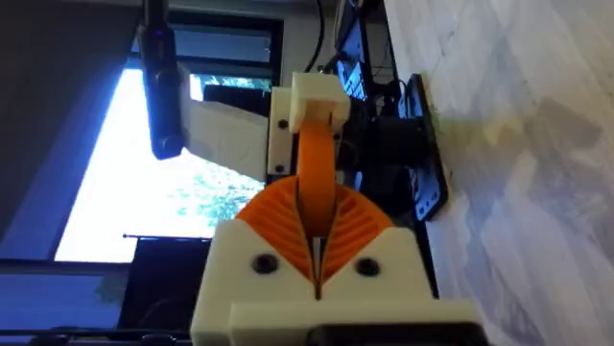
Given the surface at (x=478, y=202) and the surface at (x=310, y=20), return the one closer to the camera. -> the surface at (x=478, y=202)
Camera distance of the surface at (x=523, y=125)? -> 0.28m
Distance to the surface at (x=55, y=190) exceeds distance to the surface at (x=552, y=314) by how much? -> 2.14m
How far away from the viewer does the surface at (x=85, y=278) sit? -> 2.15m
